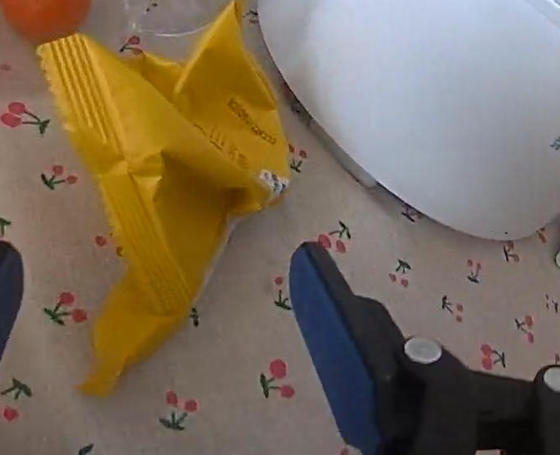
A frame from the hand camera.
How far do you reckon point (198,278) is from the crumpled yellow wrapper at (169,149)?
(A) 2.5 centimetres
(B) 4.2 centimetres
B
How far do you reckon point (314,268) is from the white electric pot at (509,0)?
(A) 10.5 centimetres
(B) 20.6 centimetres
A
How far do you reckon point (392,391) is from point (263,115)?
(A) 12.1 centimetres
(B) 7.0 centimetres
A
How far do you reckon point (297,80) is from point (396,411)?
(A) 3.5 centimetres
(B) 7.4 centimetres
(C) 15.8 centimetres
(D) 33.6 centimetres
C
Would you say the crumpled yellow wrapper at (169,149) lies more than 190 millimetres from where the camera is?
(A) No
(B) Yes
A
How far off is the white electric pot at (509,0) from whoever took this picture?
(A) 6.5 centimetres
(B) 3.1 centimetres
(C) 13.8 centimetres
C
